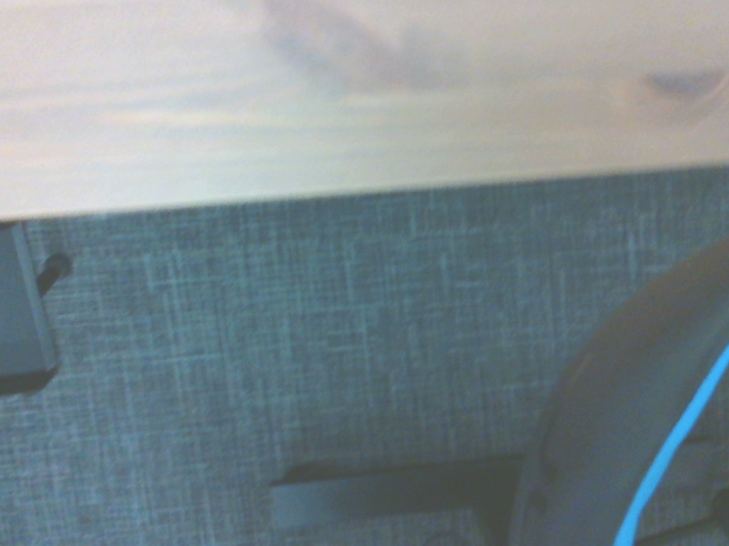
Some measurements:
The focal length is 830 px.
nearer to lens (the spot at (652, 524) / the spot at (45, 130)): the spot at (45, 130)
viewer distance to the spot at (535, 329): 1.159 m
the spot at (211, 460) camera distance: 1.177 m
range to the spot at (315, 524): 1.181 m
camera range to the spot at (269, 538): 1.202 m
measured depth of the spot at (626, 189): 1.124 m
